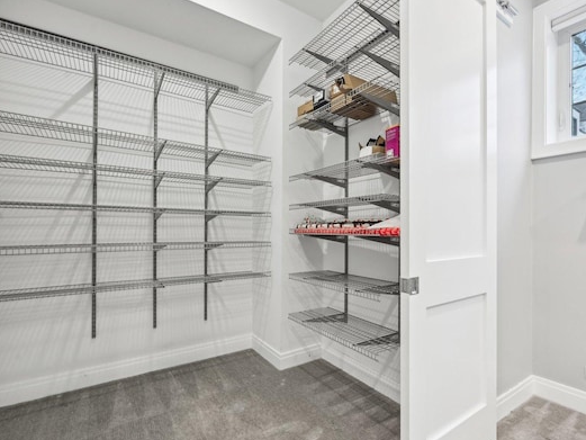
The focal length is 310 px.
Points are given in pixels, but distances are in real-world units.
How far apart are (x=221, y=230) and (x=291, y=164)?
80cm

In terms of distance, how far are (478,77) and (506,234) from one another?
887mm

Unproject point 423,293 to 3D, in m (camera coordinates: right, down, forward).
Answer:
(0.50, 0.28, 1.20)

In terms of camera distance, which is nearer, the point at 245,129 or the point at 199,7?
the point at 199,7

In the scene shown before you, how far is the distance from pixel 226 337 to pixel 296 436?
1.18 metres

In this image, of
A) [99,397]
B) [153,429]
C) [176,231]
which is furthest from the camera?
[176,231]

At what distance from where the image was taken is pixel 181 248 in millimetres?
2410

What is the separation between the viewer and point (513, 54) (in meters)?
1.81

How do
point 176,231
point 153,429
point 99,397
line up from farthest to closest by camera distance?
point 176,231
point 99,397
point 153,429

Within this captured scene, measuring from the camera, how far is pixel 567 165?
5.89 feet

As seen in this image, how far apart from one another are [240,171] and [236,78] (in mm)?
808

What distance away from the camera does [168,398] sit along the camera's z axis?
6.34 ft

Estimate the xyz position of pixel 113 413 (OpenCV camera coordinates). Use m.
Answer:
(-1.02, 1.10, 1.79)

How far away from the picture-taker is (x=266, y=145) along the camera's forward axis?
259cm

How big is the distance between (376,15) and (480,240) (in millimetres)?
1210

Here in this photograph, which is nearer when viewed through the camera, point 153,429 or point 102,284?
point 153,429

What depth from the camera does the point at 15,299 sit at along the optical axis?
1801 mm

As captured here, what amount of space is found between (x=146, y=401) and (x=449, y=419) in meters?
1.68

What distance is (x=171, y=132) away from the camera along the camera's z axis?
2410mm

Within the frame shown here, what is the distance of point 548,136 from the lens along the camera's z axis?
1.90 m

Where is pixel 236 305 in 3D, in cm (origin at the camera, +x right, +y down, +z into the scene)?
(-48, 73, 269)

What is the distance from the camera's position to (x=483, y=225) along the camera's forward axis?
4.91 ft

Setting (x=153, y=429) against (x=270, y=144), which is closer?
(x=153, y=429)
